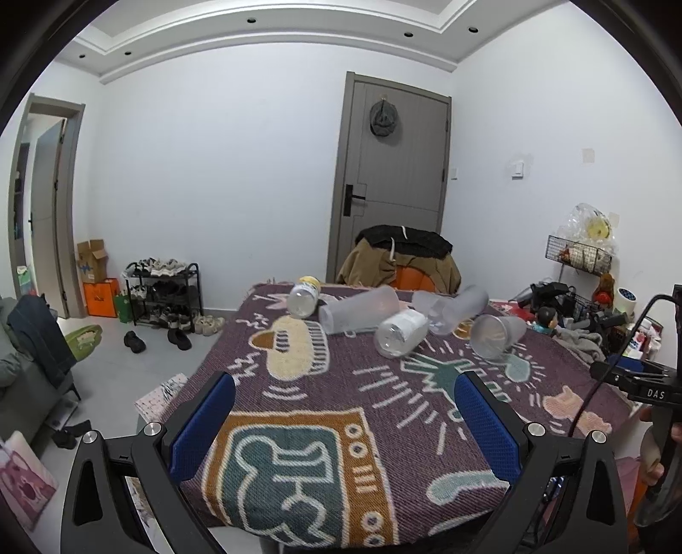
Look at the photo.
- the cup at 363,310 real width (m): 0.072
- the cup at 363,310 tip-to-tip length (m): 0.166
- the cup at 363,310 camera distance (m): 0.520
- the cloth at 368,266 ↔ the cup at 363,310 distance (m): 0.813
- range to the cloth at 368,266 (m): 1.308
